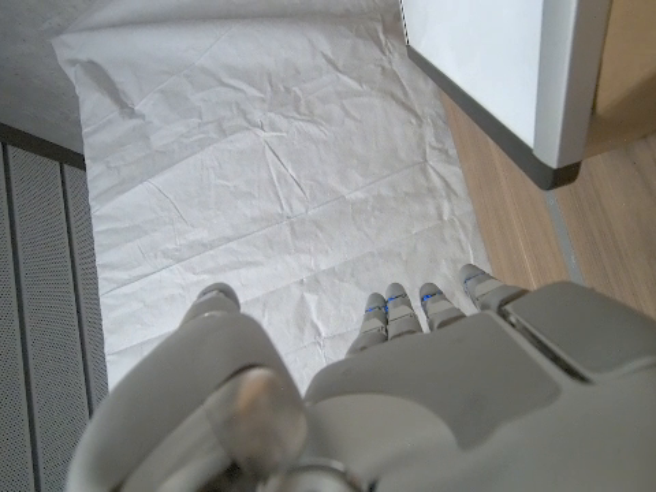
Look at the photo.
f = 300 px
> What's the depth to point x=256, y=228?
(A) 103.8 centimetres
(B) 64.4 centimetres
B
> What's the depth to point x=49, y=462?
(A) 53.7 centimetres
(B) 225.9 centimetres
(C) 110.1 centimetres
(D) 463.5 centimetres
C
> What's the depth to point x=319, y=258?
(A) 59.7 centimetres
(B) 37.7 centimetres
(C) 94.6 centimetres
A
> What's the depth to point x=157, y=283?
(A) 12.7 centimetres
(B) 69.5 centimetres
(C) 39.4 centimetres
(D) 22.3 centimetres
B
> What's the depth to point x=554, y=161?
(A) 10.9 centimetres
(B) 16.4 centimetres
A
